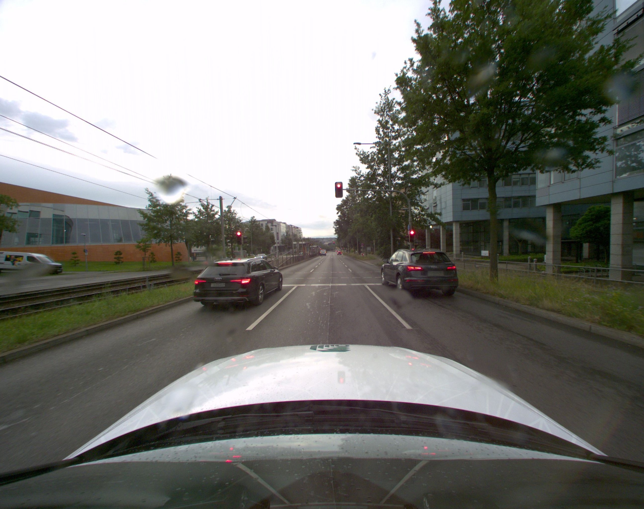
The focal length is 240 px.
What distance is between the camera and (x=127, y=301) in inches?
282

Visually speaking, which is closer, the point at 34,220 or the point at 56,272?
the point at 56,272

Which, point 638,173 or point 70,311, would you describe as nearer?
point 70,311

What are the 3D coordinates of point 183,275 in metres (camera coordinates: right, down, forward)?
(-11.46, 1.75, 19.30)

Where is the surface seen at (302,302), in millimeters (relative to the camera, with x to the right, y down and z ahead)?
(-742, 1517, 7513)

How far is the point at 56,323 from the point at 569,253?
54.1 m

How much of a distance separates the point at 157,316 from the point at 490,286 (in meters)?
9.84

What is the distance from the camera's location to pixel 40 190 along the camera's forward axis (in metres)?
49.5

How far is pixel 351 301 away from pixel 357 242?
4537cm

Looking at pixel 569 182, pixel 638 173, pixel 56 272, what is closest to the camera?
pixel 638 173

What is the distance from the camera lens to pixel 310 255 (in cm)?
5967

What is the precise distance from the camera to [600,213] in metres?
22.9

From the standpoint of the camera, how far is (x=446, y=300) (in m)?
7.46

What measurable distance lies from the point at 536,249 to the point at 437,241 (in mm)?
22674

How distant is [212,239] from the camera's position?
4953 cm

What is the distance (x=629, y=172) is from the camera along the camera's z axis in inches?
584

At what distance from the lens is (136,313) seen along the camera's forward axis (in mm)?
5964

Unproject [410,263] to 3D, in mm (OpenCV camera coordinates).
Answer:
(2740, 338, 7882)

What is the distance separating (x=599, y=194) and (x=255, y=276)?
76.0 ft

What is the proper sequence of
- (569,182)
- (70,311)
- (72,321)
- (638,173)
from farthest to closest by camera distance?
(569,182)
(638,173)
(70,311)
(72,321)

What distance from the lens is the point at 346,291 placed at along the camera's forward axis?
9457 mm

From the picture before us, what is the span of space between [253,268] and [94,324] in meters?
3.49
